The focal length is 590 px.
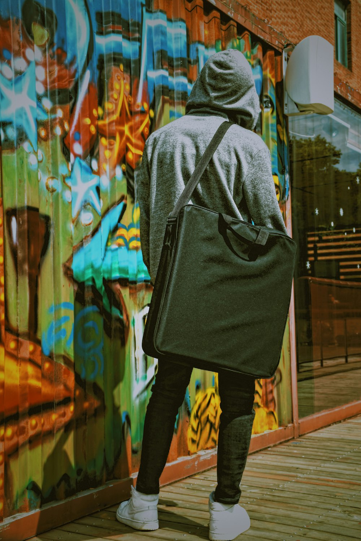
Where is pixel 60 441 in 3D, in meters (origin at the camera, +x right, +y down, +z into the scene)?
(-0.56, 0.80, 2.74)

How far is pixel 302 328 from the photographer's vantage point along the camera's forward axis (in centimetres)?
513

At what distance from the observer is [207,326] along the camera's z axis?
2188 mm

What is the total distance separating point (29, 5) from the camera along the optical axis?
106 inches

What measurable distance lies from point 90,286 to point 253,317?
102 centimetres

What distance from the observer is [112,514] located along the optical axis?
281 cm

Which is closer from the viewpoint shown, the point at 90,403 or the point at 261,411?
the point at 90,403

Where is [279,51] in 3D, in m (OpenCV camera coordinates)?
(0.82, -1.83, 4.88)

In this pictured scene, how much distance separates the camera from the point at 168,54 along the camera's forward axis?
370cm

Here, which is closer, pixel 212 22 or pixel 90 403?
pixel 90 403

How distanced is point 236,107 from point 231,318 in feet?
3.23

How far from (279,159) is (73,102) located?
233 centimetres

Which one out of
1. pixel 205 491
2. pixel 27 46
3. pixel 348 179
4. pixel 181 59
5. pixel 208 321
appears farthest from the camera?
pixel 348 179

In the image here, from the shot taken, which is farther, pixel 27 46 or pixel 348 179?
pixel 348 179

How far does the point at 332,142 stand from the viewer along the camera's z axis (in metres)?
5.95

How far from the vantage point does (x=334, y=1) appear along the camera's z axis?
36.9 feet

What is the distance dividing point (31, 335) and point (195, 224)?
952 millimetres

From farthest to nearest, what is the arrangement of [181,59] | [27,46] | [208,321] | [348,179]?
[348,179] → [181,59] → [27,46] → [208,321]

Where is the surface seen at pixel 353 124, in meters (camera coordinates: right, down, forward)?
(1.90, -1.60, 6.44)

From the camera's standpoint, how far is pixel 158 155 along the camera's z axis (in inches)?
101

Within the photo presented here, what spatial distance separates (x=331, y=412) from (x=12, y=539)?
366 centimetres

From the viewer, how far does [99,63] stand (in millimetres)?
3131

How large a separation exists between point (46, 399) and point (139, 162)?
146 centimetres
